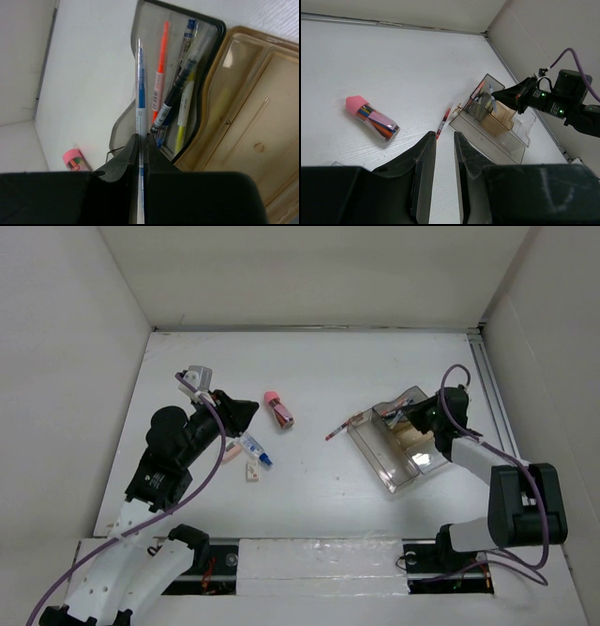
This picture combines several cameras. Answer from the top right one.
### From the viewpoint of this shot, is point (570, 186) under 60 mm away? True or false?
True

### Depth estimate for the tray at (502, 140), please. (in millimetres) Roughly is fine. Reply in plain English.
The tray at (502, 140) lies at roughly 594 mm from the camera.

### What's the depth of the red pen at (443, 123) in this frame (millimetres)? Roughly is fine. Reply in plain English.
The distance between the camera and the red pen at (443, 123) comes out to 522 mm.

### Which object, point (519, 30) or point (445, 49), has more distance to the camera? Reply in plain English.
In this photo, of point (519, 30) and point (445, 49), the more distant one is point (519, 30).

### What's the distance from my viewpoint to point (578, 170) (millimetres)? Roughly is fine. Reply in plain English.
Point (578, 170) appears at a camera distance of 34 mm.

